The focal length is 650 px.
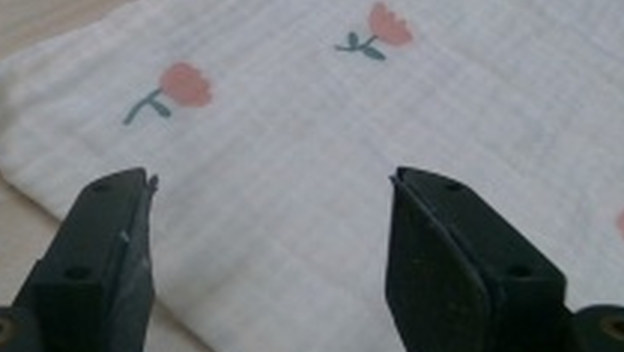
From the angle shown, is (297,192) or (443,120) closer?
(297,192)

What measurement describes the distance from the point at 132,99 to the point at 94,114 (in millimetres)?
12

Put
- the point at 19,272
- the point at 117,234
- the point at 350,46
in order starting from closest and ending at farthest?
the point at 117,234 → the point at 19,272 → the point at 350,46

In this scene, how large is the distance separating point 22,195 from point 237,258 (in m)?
0.05

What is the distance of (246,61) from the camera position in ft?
0.63

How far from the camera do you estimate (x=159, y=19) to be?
0.19 m

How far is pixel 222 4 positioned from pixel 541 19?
12.2cm

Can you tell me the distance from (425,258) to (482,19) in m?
0.17

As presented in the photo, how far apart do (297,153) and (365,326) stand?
0.05 metres

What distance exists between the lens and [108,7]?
18.6 centimetres

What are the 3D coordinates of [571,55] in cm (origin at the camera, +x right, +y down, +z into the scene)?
(9.0, -4.3, 24.6)

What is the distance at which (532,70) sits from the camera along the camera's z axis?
235mm

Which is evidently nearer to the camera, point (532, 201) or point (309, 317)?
point (309, 317)

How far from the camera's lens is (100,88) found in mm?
167

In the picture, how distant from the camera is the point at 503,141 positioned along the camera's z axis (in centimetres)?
21.0

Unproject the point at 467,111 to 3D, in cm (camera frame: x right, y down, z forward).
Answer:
(4.7, -2.0, 21.2)

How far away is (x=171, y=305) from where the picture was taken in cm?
14.5

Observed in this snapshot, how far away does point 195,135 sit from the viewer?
0.564 feet

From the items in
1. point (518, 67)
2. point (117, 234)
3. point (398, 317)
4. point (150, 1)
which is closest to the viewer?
point (117, 234)

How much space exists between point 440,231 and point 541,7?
194mm

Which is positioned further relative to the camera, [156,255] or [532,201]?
[532,201]

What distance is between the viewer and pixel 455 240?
8.5 cm

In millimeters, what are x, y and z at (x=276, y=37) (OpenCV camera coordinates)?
(-12, -43, 201)
